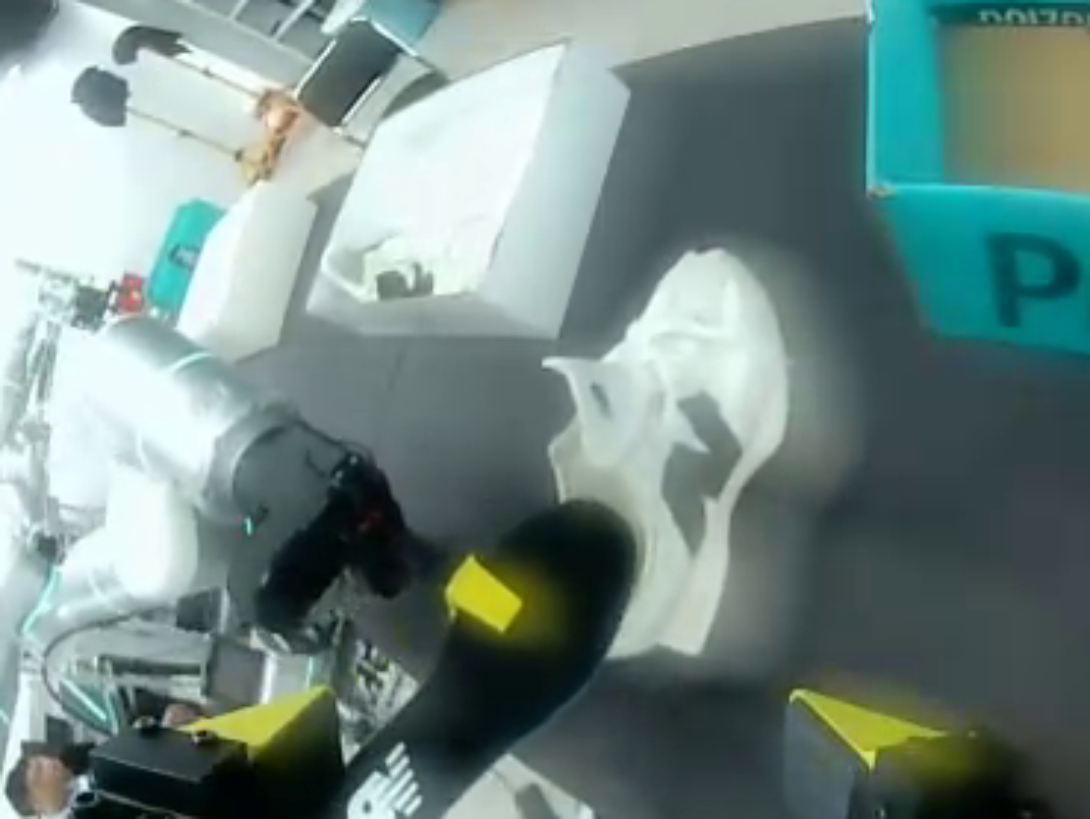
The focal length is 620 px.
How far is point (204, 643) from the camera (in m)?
2.014
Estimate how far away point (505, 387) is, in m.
0.597
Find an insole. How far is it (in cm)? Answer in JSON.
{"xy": [493, 687], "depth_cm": 31.0}
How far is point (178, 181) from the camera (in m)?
3.423
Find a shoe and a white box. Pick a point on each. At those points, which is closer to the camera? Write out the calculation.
Shoe: pixel (684, 410), depth ~ 37.2 cm
White box: pixel (475, 190), depth ~ 67.3 cm
Comparison: 37.2 < 67.3
Closer: shoe
